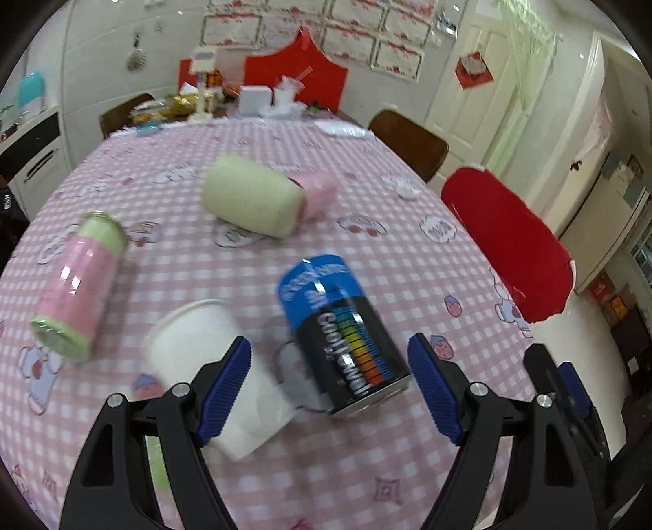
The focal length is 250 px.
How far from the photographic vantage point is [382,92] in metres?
1.036

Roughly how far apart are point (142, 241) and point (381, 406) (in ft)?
1.004

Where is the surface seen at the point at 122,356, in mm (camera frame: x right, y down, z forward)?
(-176, 72, 153)

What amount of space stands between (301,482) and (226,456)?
55 mm

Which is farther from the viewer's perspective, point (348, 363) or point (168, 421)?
point (348, 363)

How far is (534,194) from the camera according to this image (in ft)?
4.590

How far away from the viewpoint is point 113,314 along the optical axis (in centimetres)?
17.3

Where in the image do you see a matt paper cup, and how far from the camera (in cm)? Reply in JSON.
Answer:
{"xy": [187, 341], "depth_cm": 12.1}

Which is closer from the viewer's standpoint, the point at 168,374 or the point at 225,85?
the point at 168,374

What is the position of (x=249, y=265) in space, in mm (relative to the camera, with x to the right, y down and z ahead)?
(-81, -7, 253)

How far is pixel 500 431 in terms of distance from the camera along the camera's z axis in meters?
0.051

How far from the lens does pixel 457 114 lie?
5.451 ft

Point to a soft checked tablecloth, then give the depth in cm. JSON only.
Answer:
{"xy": [407, 253], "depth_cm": 32.6}

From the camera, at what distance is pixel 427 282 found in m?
0.297

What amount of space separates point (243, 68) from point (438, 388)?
4.072 feet

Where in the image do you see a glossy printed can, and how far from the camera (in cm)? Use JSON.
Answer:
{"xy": [346, 334], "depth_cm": 15.1}

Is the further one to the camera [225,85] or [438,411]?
[225,85]

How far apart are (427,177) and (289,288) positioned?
0.689 m

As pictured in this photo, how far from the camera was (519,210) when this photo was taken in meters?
0.460

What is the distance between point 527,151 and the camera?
1.342m
